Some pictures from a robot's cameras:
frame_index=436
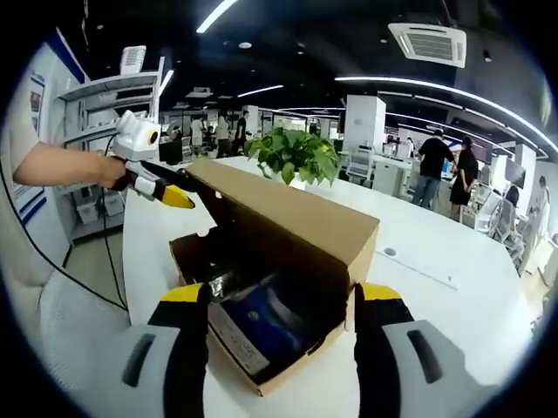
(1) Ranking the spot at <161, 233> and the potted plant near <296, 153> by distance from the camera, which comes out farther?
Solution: potted plant near <296, 153>
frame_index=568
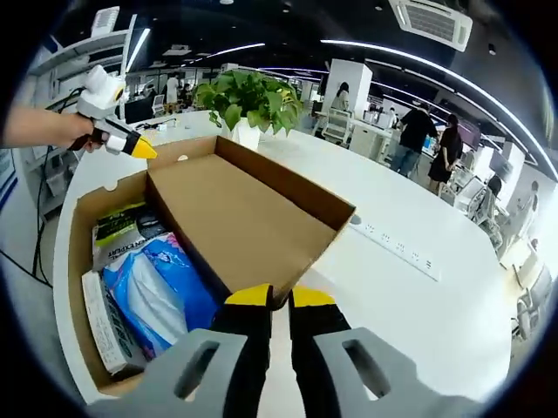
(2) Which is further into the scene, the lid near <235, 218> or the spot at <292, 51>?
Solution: spot at <292, 51>
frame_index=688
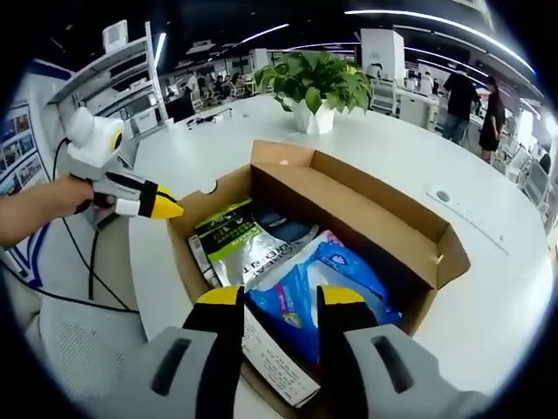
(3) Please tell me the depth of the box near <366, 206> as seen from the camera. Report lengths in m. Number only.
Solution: 0.3
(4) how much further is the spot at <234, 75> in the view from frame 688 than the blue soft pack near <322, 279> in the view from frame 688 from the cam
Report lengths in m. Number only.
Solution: 4.7
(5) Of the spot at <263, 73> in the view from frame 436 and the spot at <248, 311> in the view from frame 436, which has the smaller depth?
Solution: spot at <248, 311> in the view from frame 436
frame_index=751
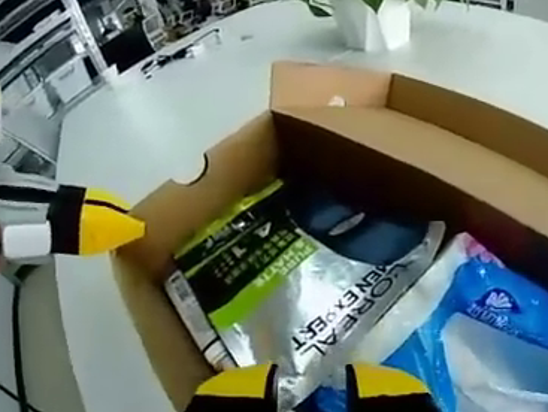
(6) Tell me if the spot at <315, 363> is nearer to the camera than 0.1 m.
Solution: nope
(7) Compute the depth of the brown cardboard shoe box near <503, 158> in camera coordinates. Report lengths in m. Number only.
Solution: 0.2
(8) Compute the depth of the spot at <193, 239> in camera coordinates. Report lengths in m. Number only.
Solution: 0.2
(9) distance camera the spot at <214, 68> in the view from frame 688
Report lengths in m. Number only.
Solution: 4.7
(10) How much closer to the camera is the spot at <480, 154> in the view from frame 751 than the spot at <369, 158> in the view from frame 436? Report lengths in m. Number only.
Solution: 2.7
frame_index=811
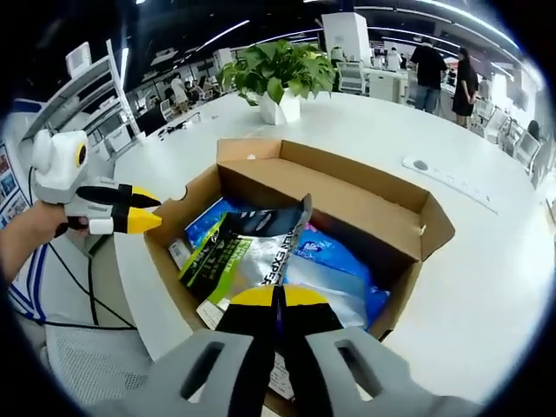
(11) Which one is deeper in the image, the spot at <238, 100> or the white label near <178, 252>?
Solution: spot at <238, 100>
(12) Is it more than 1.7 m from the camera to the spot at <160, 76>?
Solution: yep
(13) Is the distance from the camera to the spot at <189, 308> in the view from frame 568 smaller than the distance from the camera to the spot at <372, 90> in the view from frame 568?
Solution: yep
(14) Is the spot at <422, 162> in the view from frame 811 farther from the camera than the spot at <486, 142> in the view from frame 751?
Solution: yep
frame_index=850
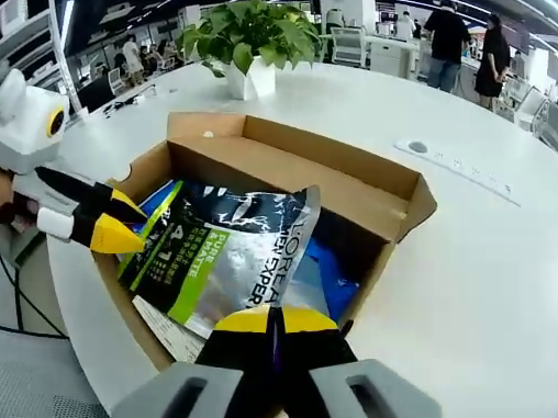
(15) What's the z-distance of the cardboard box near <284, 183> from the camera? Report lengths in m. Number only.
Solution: 0.2
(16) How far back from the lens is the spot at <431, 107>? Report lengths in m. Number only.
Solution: 0.5
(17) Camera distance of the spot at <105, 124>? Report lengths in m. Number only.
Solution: 0.7
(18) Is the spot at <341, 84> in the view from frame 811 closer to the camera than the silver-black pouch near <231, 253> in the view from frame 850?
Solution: nope
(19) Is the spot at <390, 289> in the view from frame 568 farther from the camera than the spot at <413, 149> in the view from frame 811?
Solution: nope
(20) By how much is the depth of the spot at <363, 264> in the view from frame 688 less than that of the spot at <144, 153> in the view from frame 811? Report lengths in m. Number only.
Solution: 0.6
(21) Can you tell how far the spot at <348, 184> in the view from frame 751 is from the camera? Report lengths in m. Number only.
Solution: 0.2
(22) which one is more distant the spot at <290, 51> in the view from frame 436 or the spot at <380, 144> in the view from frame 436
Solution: spot at <380, 144> in the view from frame 436
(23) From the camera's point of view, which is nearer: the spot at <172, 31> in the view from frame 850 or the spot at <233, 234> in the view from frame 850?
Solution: spot at <233, 234> in the view from frame 850
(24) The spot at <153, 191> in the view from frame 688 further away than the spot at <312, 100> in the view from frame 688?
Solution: nope
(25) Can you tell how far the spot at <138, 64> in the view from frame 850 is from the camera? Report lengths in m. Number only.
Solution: 4.0
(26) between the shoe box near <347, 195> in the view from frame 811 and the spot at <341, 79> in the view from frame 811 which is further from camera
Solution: spot at <341, 79> in the view from frame 811
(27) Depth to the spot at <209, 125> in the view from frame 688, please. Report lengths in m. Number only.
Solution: 0.9
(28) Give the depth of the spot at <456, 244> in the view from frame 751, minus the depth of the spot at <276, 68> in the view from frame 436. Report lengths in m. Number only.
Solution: -3.4
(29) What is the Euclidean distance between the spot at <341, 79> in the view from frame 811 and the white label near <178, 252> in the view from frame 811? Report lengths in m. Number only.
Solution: 3.3
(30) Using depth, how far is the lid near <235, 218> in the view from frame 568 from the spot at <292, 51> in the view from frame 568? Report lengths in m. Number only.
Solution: 6.0
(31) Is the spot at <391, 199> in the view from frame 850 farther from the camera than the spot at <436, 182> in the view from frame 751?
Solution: yep
